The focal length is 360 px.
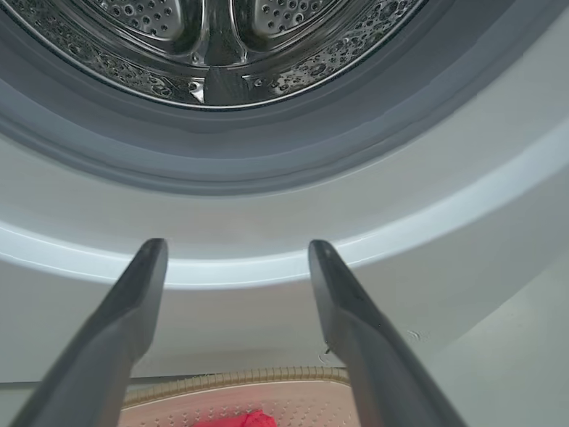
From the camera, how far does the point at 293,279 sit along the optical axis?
0.25 meters

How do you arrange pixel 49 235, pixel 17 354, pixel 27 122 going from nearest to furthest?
pixel 27 122, pixel 49 235, pixel 17 354

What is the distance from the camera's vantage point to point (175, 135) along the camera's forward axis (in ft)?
0.64

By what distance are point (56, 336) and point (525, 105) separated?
368mm

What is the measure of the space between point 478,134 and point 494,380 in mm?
408

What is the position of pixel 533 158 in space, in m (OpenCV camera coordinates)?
(0.142, -0.032, 0.215)

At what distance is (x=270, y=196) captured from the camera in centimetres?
21.8

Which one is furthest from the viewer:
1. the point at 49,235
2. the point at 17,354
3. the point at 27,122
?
the point at 17,354

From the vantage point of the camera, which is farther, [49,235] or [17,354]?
[17,354]

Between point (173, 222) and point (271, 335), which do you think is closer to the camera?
point (173, 222)

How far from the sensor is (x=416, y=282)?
0.960 feet

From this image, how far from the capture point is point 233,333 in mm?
315

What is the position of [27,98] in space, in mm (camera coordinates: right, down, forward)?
(-118, -53, 147)

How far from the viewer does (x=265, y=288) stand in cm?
25.6

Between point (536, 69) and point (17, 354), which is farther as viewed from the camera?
point (17, 354)

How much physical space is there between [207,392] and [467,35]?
11.43 inches

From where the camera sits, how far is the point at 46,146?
16.3cm

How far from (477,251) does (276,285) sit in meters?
0.14

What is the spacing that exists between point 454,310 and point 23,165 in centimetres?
37.2

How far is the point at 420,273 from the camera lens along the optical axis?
28.3cm

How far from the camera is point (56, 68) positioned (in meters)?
0.18

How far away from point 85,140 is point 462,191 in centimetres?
22.2

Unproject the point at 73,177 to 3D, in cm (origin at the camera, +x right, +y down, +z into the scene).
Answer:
(-11.7, -1.9, 18.3)
